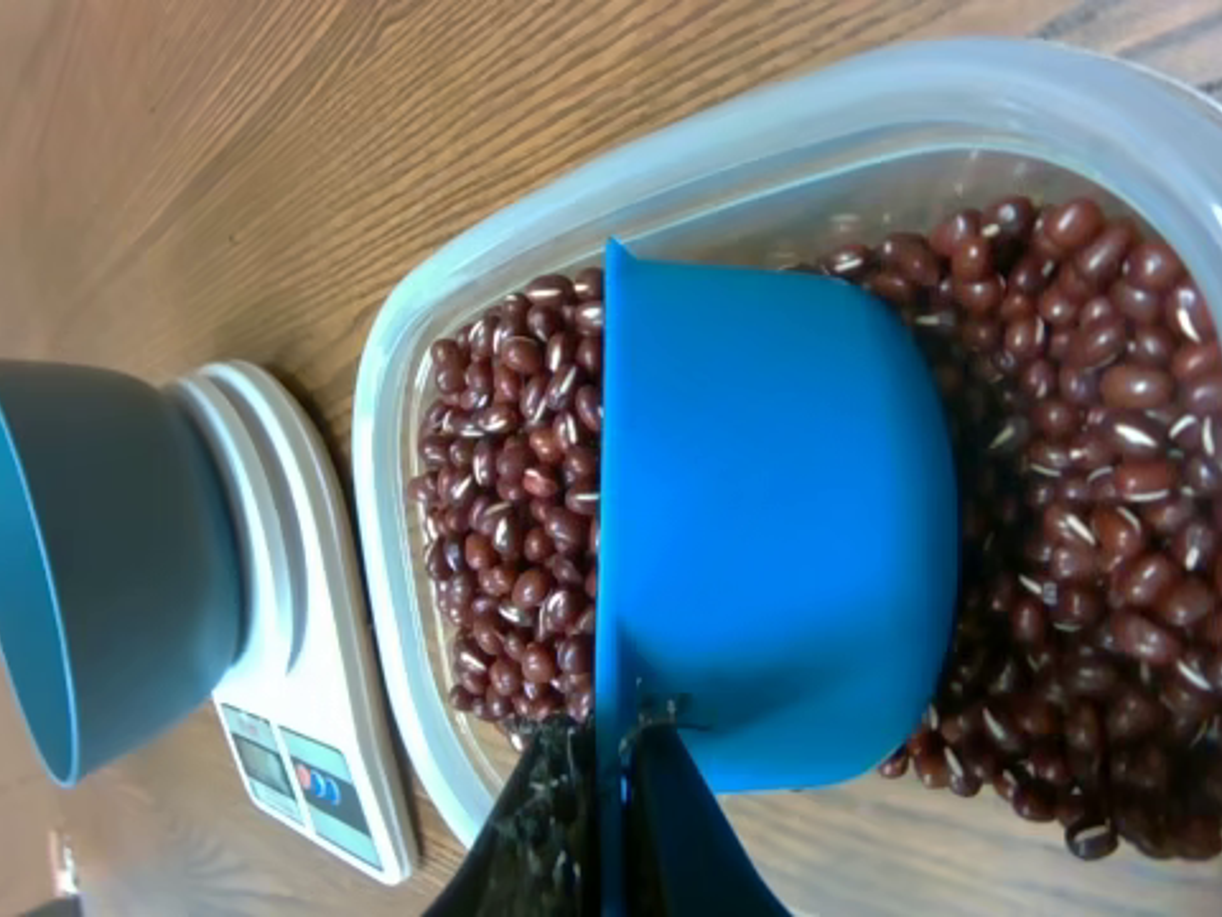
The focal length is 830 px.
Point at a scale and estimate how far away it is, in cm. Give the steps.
Position in the image: (299, 689)
Endpoints: (232, 363), (330, 852)
Size in the image = √((330 - 232)² + (852 - 363)²) = 499 px
Physical size ≈ 21.9 cm
Depth = focal length · physical size / size in the image = 830 · 21.9 / 499 = 36.4 cm
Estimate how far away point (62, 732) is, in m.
0.344
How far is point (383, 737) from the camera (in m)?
0.331
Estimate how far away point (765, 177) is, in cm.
10.3
